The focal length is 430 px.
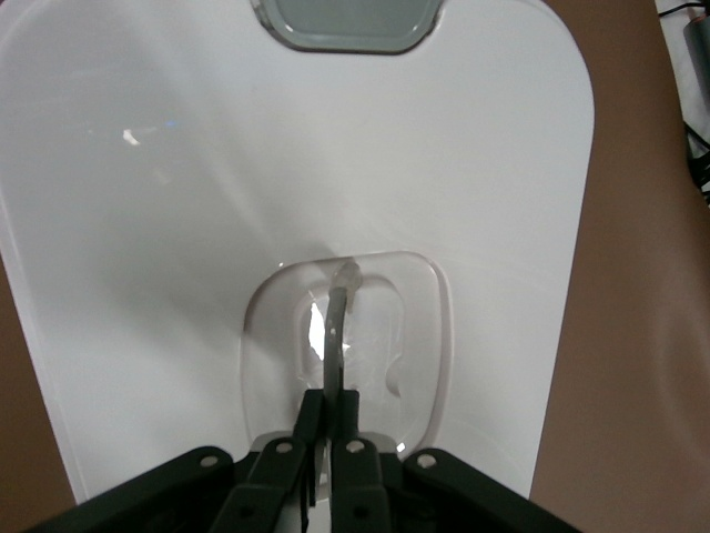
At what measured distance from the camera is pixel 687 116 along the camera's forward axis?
472mm

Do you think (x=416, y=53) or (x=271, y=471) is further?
(x=416, y=53)

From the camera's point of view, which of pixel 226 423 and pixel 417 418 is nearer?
pixel 226 423

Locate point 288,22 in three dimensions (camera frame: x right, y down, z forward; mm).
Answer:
(-25, -90, 155)

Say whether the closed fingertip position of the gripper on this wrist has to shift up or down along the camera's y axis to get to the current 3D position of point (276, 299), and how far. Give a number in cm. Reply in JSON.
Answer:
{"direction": "up", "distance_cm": 4.9}

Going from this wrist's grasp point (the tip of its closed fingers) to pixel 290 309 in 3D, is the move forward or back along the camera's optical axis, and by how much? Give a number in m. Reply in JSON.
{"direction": "forward", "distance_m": 0.037}

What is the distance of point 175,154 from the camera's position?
0.564ft

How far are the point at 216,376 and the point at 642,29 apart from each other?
0.512 m

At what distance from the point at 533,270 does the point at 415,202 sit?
7.5 centimetres

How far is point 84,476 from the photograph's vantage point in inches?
7.33

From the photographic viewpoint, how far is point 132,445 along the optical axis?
192 millimetres

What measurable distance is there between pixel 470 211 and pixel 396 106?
2.51 inches

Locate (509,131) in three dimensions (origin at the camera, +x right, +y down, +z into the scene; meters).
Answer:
(0.068, -0.062, 0.191)

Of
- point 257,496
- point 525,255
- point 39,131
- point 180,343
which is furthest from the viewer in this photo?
point 525,255

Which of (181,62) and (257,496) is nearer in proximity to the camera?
(257,496)

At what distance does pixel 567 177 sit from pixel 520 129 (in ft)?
0.108

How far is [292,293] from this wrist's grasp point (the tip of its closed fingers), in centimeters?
6.7

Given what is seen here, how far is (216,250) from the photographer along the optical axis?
190 mm

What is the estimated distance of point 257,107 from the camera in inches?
6.47

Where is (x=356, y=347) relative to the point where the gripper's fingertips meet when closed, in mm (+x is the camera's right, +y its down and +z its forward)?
(10, -25, 46)

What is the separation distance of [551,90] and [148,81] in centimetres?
16.2

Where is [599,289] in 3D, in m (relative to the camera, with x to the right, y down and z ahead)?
(0.278, 0.021, 0.492)

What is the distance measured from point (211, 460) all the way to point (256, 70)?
0.132 meters

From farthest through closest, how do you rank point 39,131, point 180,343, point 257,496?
point 180,343 > point 39,131 > point 257,496

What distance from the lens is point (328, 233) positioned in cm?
19.9

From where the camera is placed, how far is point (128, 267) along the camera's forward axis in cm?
17.8

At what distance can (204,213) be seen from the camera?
18.4 centimetres
